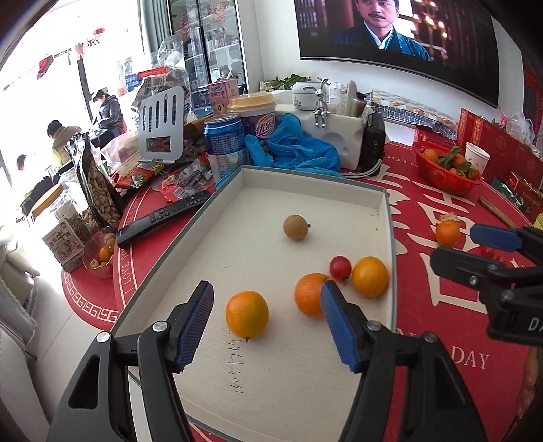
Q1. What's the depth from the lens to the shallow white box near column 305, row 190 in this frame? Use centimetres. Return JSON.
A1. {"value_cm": 28.4}

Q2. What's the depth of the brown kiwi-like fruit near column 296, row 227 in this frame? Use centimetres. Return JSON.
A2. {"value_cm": 21.5}

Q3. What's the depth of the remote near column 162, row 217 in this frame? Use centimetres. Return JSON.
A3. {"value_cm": 26.7}

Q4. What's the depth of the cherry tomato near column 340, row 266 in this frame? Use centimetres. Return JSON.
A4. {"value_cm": 17.7}

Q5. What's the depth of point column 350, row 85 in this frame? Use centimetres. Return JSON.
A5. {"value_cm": 25.7}

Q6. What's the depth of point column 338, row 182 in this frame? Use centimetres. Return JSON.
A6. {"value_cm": 25.9}

